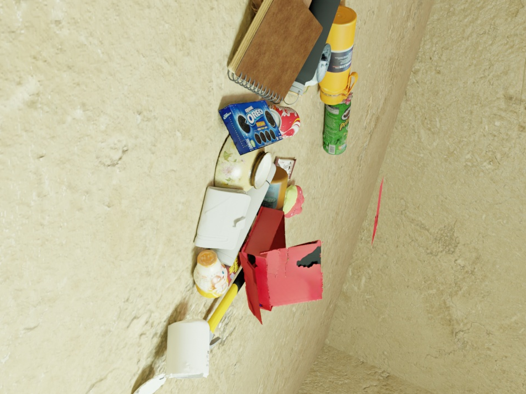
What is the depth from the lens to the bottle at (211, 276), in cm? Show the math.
Opposite edges: (210, 249), (210, 298)
Real size across the view ≈ 9.1 cm
Size in the image = 298 - 249 = 49 px
Focal length ≈ 510 px
Depth = focal length × real size / size in the image = 510 × 9.1 / 49 = 94.7 cm
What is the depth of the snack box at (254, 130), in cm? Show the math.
Opposite edges: (226, 128), (274, 110)
Real size across the view ≈ 8.7 cm
Size in the image = √((274 - 226)² + (128 - 110)²) = 51 px
Depth = focal length × real size / size in the image = 510 × 8.7 / 51 = 87.0 cm
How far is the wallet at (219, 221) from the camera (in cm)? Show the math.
Opposite edges: (228, 188), (214, 248)
Real size across the view ≈ 11.1 cm
Size in the image = √((228 - 214)² + (248 - 188)²) = 62 px
Depth = focal length × real size / size in the image = 510 × 11.1 / 62 = 91.3 cm
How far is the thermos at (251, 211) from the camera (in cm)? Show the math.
Opposite edges: (273, 163), (222, 263)
Real size across the view ≈ 22.4 cm
Size in the image = √((273 - 222)² + (263 - 163)²) = 112 px
Depth = focal length × real size / size in the image = 510 × 22.4 / 112 = 102.0 cm
